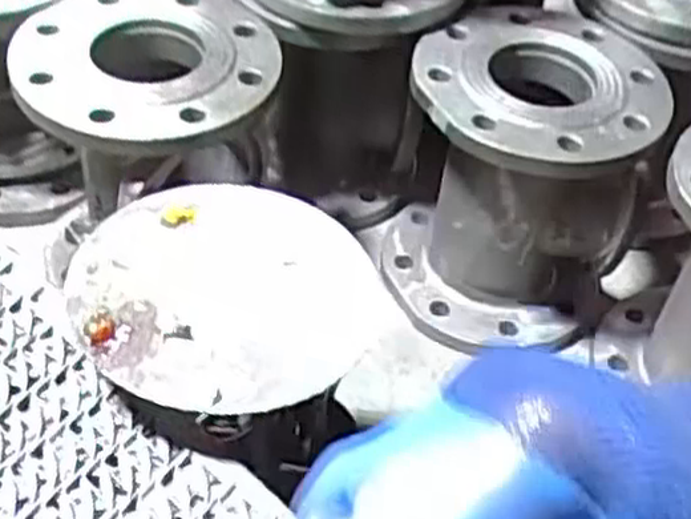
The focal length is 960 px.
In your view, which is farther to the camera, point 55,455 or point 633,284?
point 633,284

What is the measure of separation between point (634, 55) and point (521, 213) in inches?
6.28

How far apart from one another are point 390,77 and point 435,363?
24.6 centimetres

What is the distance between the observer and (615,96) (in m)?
0.735

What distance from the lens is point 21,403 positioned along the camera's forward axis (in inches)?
20.26

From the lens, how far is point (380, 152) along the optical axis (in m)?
0.909

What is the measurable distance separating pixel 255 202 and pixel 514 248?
320 mm

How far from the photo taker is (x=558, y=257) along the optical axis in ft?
2.748

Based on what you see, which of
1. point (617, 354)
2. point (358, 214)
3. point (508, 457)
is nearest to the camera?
point (508, 457)

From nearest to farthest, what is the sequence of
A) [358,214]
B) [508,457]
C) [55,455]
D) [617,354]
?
[508,457], [55,455], [617,354], [358,214]

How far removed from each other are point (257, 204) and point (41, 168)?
0.370 metres

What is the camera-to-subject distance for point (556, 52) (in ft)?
2.613

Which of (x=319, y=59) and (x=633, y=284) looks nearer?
(x=319, y=59)

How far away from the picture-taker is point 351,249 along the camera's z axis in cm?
58.2

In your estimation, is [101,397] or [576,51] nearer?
[101,397]

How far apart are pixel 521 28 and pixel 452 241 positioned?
0.614 ft

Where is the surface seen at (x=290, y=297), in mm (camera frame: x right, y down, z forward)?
(-30, 21, 532)

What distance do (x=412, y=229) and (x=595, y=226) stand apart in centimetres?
20.0

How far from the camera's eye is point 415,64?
75.1 centimetres

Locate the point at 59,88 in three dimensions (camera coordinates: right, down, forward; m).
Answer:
(-0.197, -0.117, 0.659)

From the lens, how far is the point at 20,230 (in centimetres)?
84.0

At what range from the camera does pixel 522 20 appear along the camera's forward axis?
2.614 ft

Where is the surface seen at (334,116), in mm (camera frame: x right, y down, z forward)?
(-10, -126, 845)
